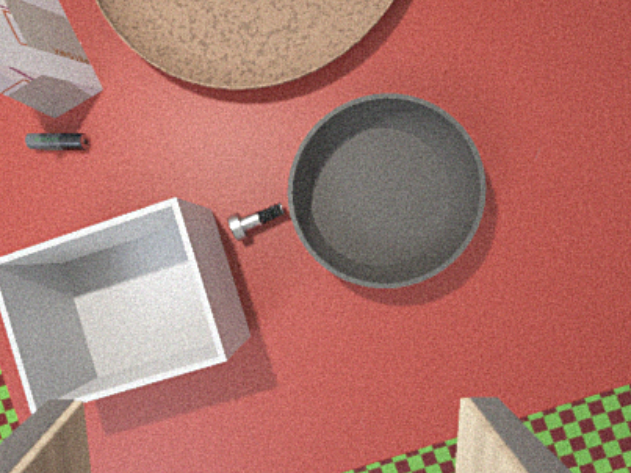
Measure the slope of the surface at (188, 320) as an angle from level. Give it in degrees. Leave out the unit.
0

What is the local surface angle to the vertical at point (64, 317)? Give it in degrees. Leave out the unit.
0

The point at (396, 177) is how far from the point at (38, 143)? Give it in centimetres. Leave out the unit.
30

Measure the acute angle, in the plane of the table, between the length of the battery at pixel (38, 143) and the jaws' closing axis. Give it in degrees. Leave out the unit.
2

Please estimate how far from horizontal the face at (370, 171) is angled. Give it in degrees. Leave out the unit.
0

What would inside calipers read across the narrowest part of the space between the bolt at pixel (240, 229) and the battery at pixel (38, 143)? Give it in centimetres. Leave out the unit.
14

